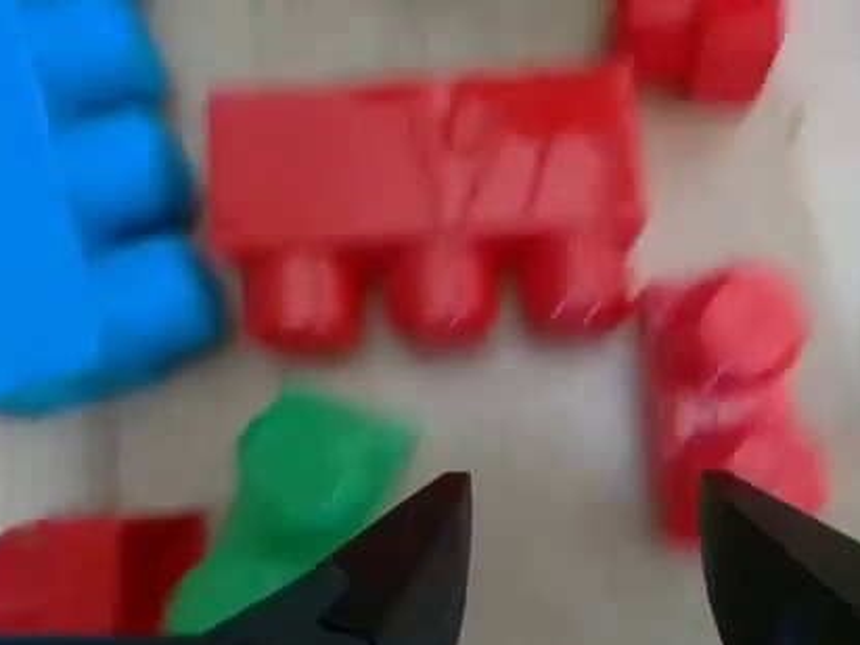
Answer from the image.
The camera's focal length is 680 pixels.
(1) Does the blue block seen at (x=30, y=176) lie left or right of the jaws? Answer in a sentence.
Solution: The blue block seen at (x=30, y=176) lies to the gripper's left.
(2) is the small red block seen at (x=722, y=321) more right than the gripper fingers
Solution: Yes
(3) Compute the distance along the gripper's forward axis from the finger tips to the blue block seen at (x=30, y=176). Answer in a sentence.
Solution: Projected onto the approach axis, the distance from the fingertips to the blue block seen at (x=30, y=176) comes to 0.054 m.
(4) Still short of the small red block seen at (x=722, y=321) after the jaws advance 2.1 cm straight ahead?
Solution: Yes
